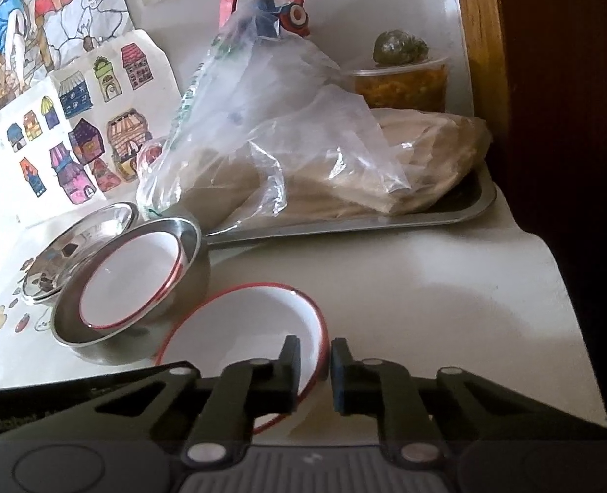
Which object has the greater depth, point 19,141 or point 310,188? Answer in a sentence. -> That would be point 19,141.
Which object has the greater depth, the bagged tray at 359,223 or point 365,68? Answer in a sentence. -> That would be point 365,68.
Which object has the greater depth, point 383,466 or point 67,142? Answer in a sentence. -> That would be point 67,142.
